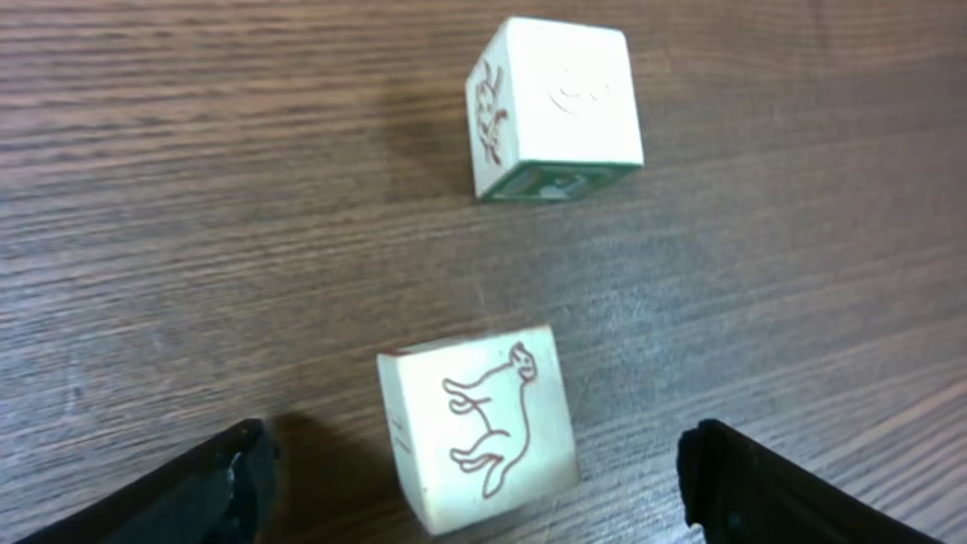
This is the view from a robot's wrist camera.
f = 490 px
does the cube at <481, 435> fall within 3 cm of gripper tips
yes
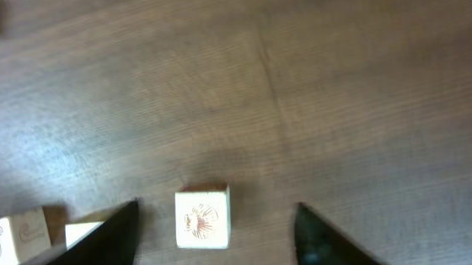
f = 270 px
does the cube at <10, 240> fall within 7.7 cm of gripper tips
no
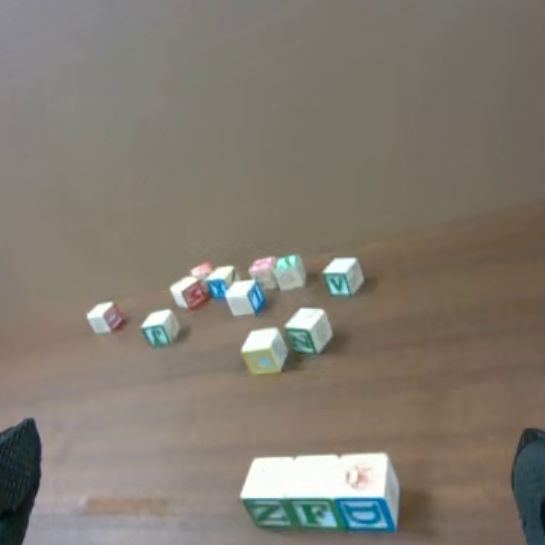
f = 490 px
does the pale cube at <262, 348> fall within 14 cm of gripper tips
no
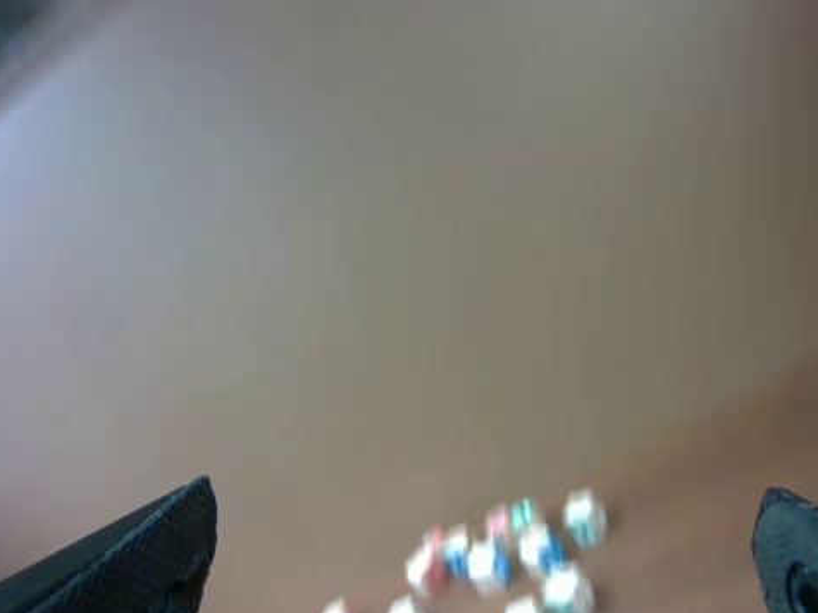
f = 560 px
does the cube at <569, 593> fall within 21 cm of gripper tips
no
